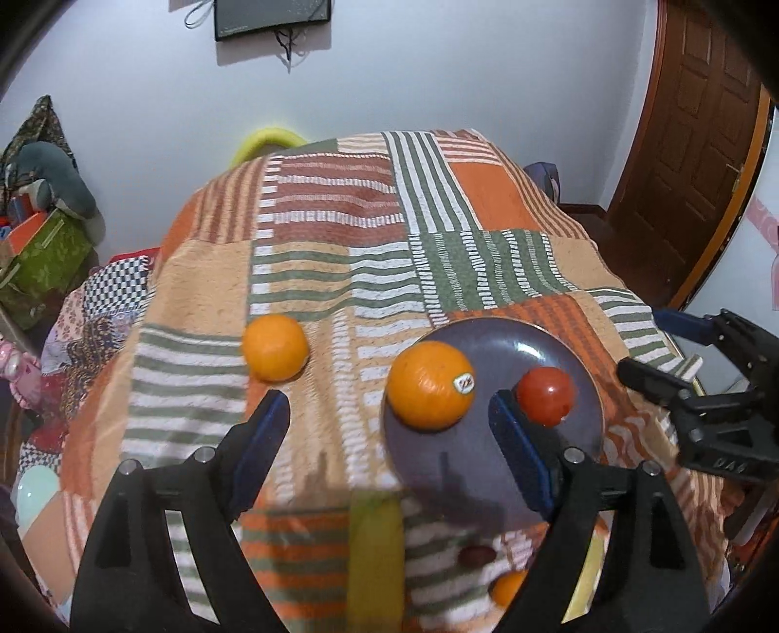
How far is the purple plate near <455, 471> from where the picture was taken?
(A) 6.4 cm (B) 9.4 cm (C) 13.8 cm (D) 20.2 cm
D
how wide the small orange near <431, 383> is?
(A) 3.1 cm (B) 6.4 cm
B
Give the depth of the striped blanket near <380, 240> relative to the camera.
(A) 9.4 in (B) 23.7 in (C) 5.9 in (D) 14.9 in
D
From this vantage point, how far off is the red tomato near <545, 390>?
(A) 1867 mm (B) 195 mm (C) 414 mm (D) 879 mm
B
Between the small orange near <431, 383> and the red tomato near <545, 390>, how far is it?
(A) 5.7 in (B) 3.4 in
B
